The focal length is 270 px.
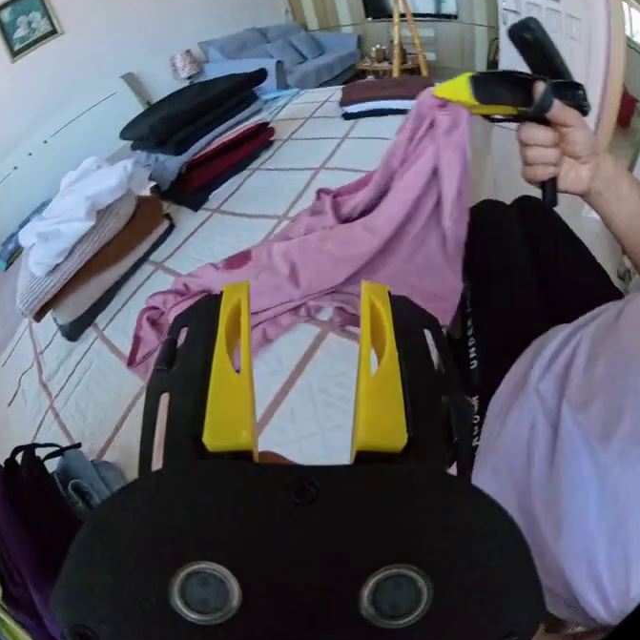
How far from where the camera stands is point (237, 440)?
65 mm

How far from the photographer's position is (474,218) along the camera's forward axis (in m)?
0.456

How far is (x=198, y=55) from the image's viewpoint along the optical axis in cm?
150.0

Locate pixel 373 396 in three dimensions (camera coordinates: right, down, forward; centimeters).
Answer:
(1.6, 2.2, 7.7)

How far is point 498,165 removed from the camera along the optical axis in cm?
142.8

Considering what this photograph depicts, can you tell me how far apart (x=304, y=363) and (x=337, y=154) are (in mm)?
546

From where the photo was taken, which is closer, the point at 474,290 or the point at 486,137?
the point at 474,290

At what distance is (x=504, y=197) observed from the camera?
50.71 inches

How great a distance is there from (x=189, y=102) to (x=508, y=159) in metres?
2.050

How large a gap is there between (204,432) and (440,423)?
0.064 meters

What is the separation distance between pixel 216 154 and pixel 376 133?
451 millimetres

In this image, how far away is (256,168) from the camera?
0.654 meters

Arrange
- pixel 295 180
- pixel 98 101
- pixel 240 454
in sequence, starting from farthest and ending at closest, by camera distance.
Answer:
pixel 98 101, pixel 295 180, pixel 240 454

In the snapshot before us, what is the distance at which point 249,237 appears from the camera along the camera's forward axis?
49.6cm

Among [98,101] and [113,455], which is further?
[98,101]

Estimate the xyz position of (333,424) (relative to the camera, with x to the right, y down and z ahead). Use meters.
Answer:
(0.017, 0.122, 0.302)

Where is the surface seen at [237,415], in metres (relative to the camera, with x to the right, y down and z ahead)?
(-0.022, 0.027, 0.070)

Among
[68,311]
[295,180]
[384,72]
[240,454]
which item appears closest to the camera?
[240,454]

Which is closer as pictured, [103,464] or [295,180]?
[103,464]

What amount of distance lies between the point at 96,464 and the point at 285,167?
74.4 centimetres

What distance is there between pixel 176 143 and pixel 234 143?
0.185m

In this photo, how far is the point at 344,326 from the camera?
1.189 ft

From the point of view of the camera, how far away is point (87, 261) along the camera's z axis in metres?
0.403
